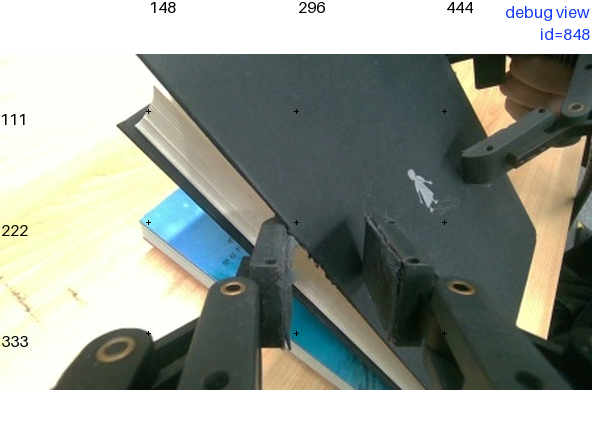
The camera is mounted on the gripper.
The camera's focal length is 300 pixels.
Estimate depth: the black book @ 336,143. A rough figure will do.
approximately 123 mm
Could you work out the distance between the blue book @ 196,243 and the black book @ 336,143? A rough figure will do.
approximately 106 mm
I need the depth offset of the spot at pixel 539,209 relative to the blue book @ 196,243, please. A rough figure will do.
approximately 155 mm
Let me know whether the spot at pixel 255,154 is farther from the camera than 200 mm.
no
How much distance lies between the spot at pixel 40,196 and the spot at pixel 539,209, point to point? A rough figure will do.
approximately 468 mm
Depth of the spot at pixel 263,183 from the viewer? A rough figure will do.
approximately 105 mm
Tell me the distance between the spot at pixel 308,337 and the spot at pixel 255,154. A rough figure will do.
approximately 116 mm
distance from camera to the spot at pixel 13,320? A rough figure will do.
approximately 173 mm
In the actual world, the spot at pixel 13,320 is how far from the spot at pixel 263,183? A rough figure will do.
approximately 180 mm
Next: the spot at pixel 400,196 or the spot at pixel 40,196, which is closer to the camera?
the spot at pixel 400,196
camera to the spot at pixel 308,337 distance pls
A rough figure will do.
approximately 175 mm
